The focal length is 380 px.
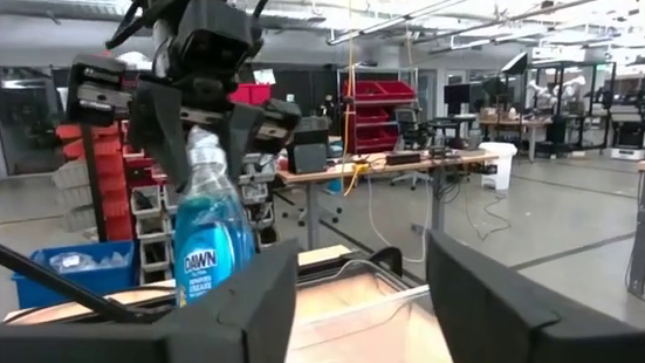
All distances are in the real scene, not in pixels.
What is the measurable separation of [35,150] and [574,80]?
7.64m

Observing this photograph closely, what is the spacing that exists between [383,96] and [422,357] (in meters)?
4.91

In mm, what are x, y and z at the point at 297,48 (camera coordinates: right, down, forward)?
(-338, -1807, 5169)

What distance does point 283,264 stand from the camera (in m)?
0.08

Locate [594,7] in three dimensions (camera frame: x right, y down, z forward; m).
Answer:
(3.693, -2.366, 5.126)

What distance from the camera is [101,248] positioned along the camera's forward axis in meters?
2.25

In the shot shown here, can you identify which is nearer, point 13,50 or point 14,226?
point 14,226

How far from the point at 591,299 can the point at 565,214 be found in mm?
1689

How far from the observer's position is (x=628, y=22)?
17.003 ft

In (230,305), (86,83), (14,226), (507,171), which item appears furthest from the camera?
(507,171)

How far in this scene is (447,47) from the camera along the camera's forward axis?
5497mm

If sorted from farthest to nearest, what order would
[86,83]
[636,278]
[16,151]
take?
[16,151] → [636,278] → [86,83]

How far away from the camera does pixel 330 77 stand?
513.7cm

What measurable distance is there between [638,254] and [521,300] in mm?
3024

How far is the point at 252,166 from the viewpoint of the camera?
92.44 inches

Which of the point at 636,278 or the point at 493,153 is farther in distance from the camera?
the point at 493,153

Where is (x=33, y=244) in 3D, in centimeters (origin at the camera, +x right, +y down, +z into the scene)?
(-260.0, 56.2, 336.3)

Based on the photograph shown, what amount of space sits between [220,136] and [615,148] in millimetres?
6633

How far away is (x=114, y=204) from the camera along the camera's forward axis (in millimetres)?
2465

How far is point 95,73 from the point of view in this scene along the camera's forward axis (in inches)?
10.47

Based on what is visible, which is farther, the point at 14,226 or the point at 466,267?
the point at 14,226

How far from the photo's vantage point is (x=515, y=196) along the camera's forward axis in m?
4.42

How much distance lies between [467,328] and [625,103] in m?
6.63
